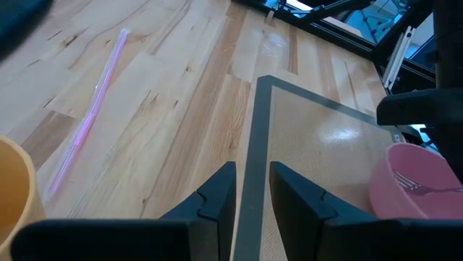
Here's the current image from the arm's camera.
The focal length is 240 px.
Say someone nudges the pink straw straight away from the middle of the picture. Would it slide left or right?
(A) right
(B) left
Answer: (B)
Which thirds line could the bowl @ (420, 164) reach without crossing the centre of the frame: right or left?
(A) left
(B) right
Answer: (B)
